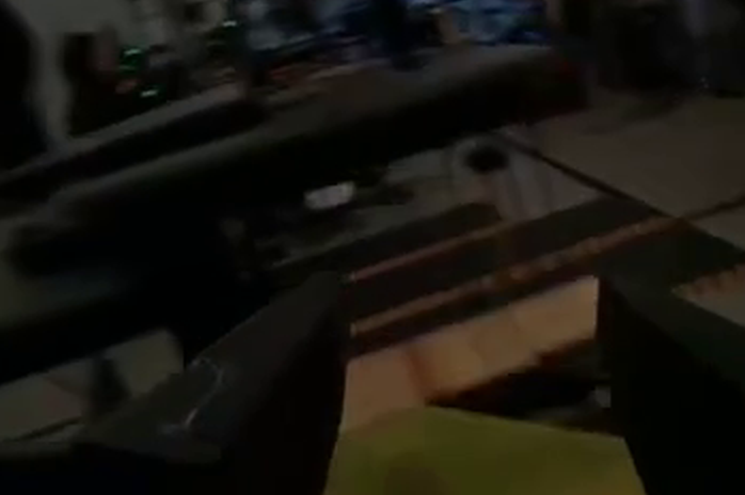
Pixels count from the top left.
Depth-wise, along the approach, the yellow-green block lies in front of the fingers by 12.0 cm.
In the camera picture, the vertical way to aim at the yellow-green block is down.
